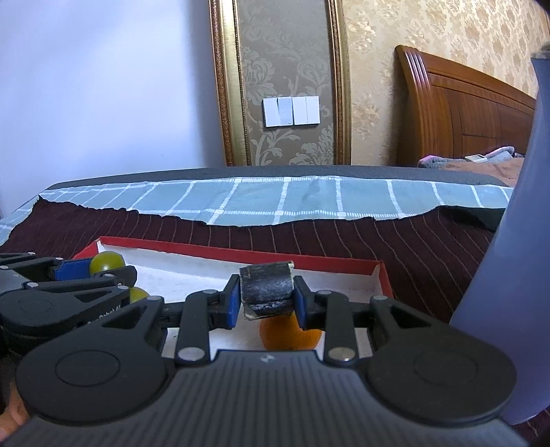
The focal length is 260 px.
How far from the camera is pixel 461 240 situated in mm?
257

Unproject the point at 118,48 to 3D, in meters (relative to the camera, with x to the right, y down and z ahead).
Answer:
(-0.516, -0.589, 0.628)

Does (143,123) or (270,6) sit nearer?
(270,6)

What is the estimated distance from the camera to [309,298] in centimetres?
10.3

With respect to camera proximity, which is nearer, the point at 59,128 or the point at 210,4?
the point at 210,4

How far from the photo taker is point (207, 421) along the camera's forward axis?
0.117ft

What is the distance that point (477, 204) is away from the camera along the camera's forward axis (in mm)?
330

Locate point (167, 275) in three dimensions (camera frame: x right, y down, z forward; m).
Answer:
(-0.106, 0.061, 0.253)

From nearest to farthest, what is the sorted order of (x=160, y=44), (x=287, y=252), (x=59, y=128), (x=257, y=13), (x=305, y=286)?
1. (x=305, y=286)
2. (x=287, y=252)
3. (x=257, y=13)
4. (x=160, y=44)
5. (x=59, y=128)

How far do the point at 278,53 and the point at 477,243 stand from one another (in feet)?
2.300

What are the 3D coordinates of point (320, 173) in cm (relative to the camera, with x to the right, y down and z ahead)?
(9.9, -8.4, 46.7)

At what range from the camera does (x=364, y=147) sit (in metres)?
0.867

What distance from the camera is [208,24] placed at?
636mm

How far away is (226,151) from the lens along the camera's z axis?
74.8cm

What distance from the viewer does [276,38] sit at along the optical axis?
626 mm

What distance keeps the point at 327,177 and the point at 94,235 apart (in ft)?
1.326

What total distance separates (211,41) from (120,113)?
0.408 m

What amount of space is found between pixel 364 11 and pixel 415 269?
888 mm

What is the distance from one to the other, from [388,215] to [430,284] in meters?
0.142

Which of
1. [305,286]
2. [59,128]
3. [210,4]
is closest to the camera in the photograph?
[305,286]

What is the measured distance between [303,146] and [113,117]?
679 mm

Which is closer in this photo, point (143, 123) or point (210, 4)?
point (210, 4)

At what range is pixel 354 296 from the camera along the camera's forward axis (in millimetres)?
208
